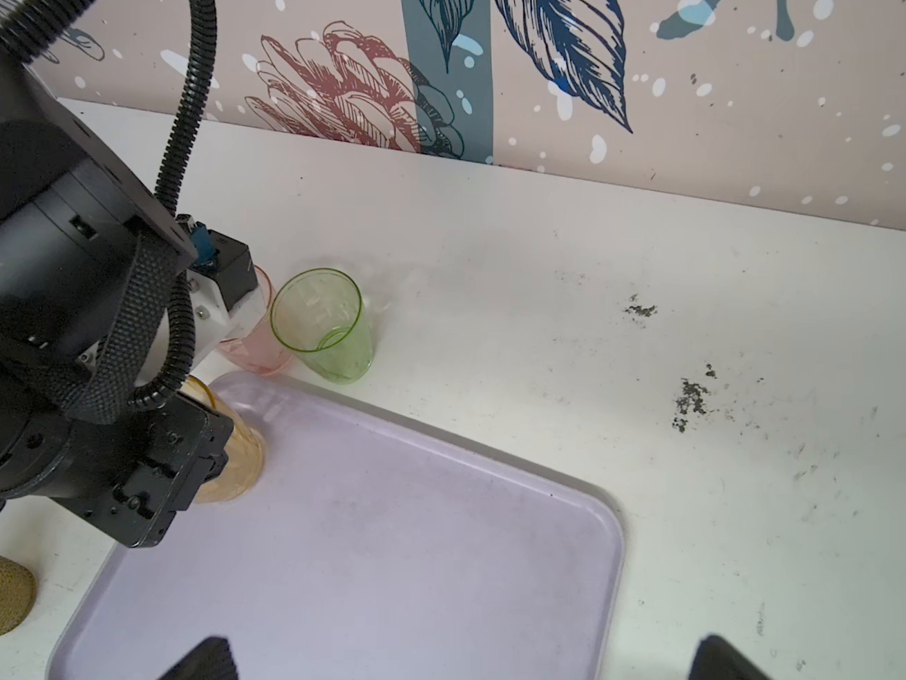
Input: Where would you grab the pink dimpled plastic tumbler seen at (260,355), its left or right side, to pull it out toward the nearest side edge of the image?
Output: left
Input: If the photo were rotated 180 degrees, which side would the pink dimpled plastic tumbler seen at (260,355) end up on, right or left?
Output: right
